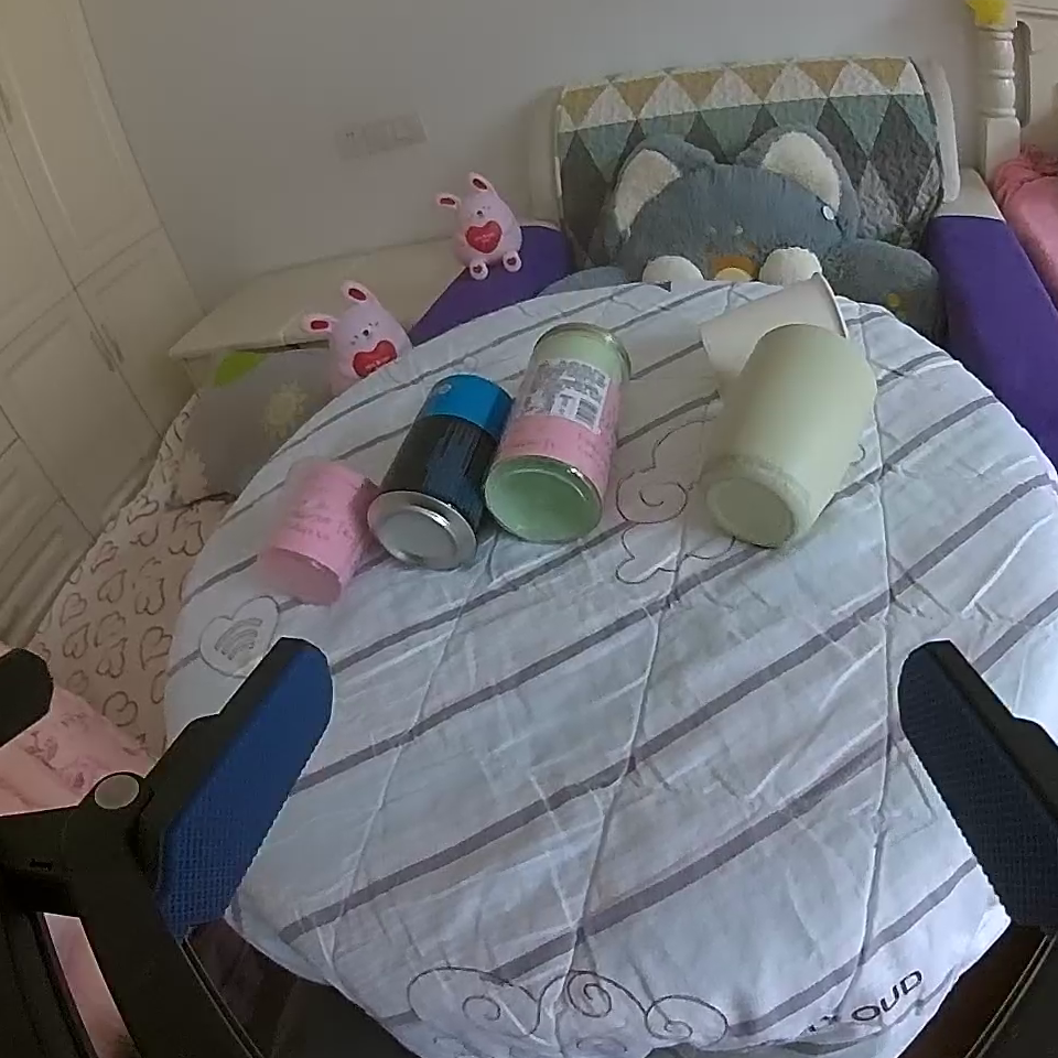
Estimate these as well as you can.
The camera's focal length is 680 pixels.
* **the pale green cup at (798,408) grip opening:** 71 millimetres
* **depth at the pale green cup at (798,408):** 324 millimetres
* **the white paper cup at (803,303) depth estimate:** 399 millimetres
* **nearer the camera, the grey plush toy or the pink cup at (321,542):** the pink cup
